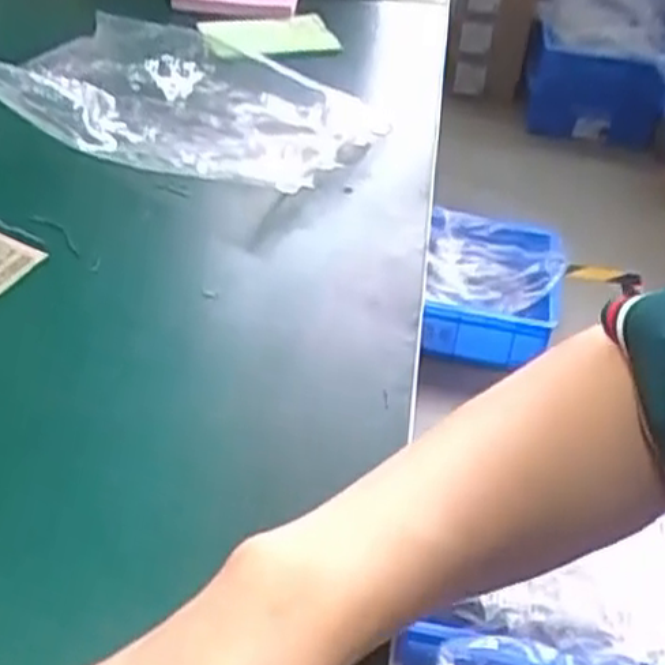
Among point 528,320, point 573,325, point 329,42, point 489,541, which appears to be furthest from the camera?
point 573,325

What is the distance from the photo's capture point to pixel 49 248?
513 mm

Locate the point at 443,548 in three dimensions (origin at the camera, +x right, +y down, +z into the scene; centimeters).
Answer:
(3.4, 6.7, 29.9)

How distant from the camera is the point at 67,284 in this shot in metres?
0.486

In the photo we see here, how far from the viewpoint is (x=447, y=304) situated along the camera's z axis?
1.589m

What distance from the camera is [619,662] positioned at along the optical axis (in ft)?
3.454

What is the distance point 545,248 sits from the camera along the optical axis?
5.784 ft

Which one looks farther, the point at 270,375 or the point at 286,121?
the point at 286,121

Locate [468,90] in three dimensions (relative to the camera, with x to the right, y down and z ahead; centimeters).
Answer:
(34.4, -61.1, 251.8)

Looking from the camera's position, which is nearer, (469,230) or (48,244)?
(48,244)

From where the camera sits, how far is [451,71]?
7.980ft

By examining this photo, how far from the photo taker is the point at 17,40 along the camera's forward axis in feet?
5.072

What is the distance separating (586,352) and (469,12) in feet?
7.724

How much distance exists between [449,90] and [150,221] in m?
1.983

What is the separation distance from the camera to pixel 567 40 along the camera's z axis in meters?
2.416

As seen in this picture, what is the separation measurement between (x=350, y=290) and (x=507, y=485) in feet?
0.668

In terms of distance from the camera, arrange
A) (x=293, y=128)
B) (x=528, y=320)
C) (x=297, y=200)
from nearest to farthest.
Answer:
1. (x=297, y=200)
2. (x=293, y=128)
3. (x=528, y=320)

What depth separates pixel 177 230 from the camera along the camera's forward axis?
1.751ft

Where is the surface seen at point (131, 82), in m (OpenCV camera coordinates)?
(-0.134, -0.166, 0.663)

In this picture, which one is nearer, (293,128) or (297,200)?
(297,200)

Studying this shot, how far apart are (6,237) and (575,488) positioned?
318 mm

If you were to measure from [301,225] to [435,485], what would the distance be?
10.25 inches
